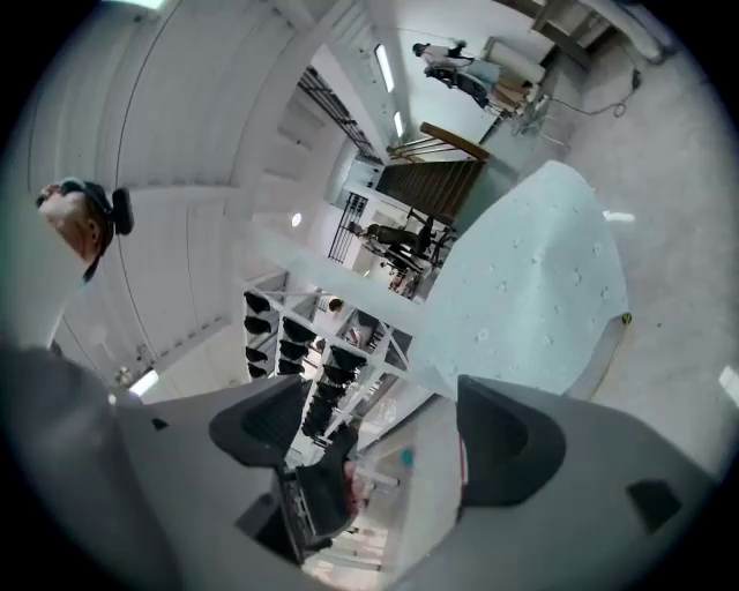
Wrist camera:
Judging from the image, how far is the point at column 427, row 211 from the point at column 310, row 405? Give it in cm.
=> 340.3 centimetres
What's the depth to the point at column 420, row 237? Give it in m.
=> 2.273 metres
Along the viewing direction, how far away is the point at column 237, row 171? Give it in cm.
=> 138.1 centimetres
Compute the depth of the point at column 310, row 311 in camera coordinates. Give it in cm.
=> 183.8 centimetres
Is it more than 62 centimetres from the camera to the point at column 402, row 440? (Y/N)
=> Y
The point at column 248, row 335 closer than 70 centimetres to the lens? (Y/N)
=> N
